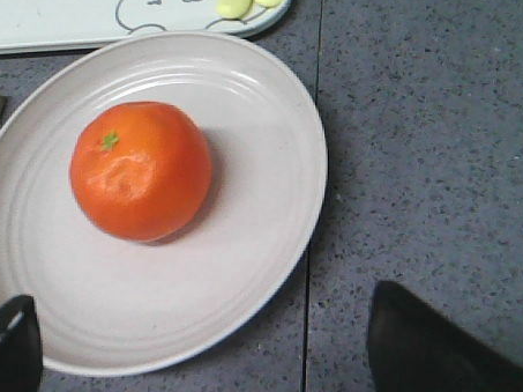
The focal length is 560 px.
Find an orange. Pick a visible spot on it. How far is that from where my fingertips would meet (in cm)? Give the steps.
Where the fingertips would meet: at (210, 329), depth ~ 11.7 cm
Orange: at (140, 165), depth ~ 25.5 cm
Forward = object depth - fingertip depth = 25.5 - 11.7 = 13.8 cm
Right of the fingertips ~ -3.1 cm
Down from the fingertips ~ -3.6 cm
Straight-line distance = sqrt(forward**2 + right**2 + down**2) = sqrt(13.8**2 + (-3.1)**2 + (-3.6)**2) = 14.6 cm
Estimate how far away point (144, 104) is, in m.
0.276
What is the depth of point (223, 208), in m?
0.293
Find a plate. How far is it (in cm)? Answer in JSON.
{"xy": [125, 309], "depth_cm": 27.8}
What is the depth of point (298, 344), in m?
0.248
